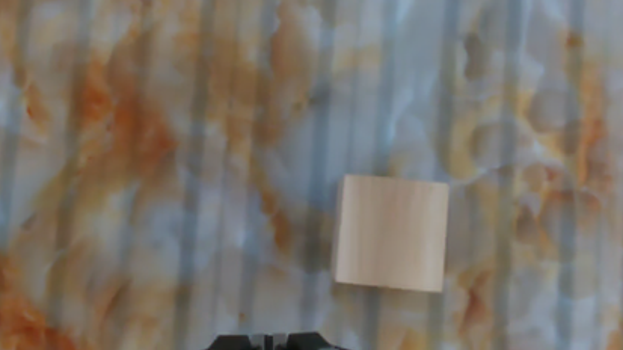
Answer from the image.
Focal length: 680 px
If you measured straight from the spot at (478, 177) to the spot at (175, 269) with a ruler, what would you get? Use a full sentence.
The distance of the spot at (478, 177) from the spot at (175, 269) is about 20.4 centimetres.

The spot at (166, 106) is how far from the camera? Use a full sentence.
The camera sees the spot at (166, 106) at a depth of 44.0 centimetres.

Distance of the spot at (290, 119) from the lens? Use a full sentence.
The spot at (290, 119) sits 44.3 centimetres from the camera.

